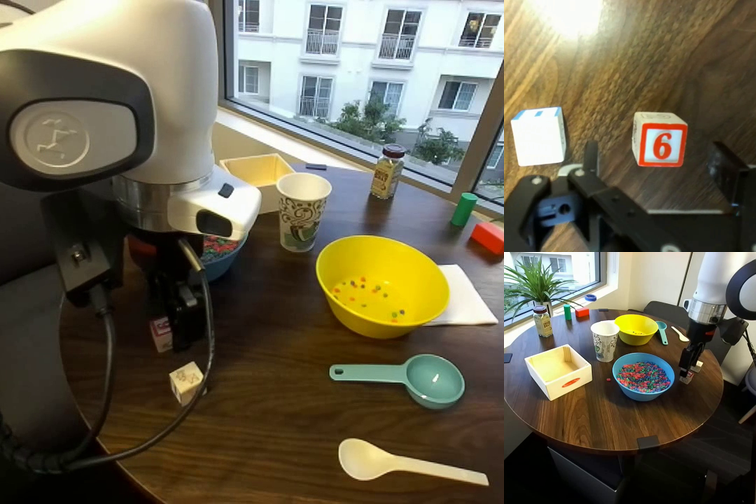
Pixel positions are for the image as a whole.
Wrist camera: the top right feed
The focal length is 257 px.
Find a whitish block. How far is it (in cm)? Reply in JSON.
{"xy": [540, 138], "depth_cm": 16.0}
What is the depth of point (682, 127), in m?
0.158
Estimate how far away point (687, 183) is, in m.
0.208
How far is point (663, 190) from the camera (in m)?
0.209
